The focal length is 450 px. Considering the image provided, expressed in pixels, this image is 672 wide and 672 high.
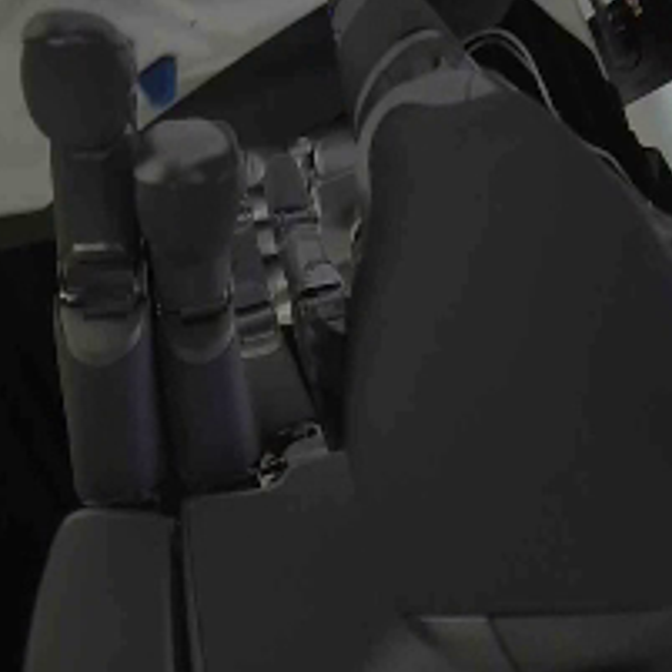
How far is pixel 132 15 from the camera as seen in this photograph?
0.162m

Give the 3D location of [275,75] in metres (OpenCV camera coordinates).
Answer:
(-0.054, -0.169, 0.345)

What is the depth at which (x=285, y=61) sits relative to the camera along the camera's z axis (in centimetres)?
32.6

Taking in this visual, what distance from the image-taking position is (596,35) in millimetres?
1393

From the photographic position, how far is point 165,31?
189 mm

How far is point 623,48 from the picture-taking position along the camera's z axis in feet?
4.483

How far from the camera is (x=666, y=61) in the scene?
1.245 meters

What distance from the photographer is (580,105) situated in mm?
1321

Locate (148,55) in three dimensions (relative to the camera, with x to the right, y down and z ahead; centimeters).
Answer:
(-9.8, -10.6, 19.9)

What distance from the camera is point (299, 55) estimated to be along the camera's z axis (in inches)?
12.91

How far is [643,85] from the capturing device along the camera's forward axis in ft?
4.496

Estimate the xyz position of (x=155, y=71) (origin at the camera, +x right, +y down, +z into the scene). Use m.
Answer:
(-0.096, -0.101, 0.204)
